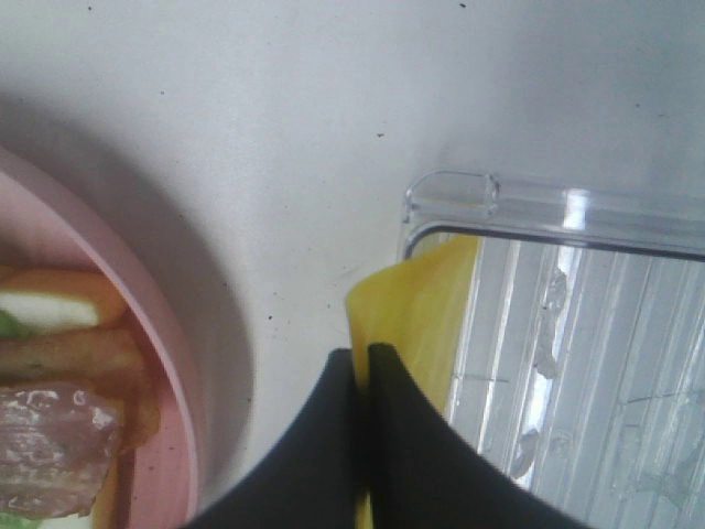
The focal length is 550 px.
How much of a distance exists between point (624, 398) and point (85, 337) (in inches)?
7.16

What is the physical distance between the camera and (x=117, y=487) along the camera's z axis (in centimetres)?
20.0

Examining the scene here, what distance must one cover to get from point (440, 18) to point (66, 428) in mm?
168

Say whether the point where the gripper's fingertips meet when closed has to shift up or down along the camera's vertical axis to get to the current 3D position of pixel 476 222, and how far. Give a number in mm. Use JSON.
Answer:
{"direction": "up", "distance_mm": 38}

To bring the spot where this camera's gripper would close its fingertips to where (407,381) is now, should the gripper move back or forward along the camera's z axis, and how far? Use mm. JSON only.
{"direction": "back", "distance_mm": 22}

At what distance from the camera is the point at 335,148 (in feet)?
0.583

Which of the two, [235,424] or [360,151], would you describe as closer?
[360,151]

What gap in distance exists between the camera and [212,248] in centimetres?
19.0

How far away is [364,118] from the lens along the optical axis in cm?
17.4

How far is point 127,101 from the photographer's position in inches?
7.00

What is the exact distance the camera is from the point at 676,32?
162 millimetres

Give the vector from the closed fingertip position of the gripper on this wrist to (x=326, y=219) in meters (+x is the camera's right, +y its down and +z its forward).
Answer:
(-0.009, -0.039, 0.064)

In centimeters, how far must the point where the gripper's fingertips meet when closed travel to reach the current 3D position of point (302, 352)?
8.1

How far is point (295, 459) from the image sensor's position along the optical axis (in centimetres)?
7.7

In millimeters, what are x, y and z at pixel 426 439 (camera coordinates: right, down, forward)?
(11, 29, 81)

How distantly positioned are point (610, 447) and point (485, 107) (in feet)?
0.432

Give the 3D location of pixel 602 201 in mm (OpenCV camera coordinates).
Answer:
(80, -13, 178)

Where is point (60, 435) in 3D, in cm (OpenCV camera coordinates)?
(-9.0, 5.9, 17.1)

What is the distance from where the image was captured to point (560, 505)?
210mm

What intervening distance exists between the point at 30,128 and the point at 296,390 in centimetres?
12.7

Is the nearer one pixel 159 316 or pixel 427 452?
pixel 427 452

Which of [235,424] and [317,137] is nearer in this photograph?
[317,137]

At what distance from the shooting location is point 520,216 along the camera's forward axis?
181mm

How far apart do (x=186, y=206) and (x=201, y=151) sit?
2.0 cm

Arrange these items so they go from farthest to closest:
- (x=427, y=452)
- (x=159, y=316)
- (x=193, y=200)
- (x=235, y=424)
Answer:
(x=235, y=424) > (x=193, y=200) > (x=159, y=316) > (x=427, y=452)

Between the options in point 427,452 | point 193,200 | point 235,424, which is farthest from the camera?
point 235,424

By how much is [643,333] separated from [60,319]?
0.627 ft
